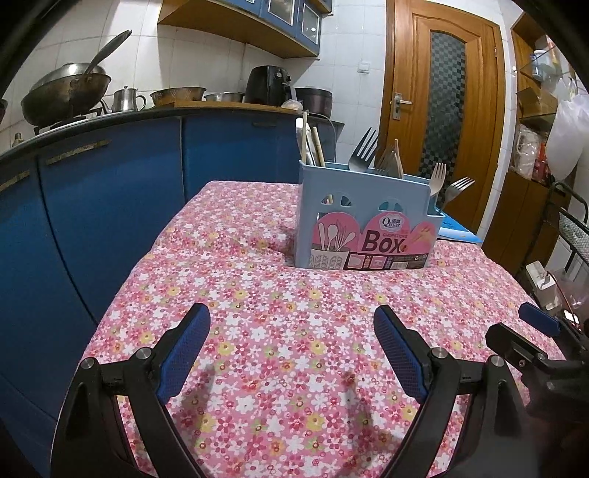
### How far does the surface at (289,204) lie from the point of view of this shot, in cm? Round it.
42 cm.

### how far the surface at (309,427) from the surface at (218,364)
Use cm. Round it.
8 cm.

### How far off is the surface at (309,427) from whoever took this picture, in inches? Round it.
4 in.

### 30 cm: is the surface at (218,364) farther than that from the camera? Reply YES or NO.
NO.

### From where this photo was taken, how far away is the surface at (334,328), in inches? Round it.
7 in.

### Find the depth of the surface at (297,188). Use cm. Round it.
51 cm.

